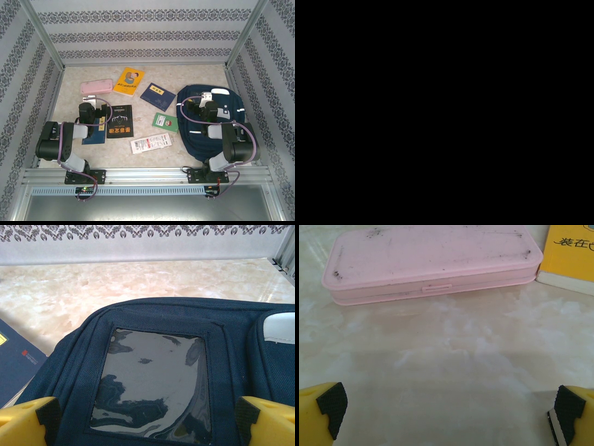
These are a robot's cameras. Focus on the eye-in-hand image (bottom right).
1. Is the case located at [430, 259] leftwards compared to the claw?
Yes.
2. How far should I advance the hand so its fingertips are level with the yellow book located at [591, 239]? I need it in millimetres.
175 millimetres.
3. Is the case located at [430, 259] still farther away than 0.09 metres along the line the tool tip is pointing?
Yes.
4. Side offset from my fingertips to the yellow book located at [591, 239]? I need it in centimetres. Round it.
Around 15 centimetres to the right.
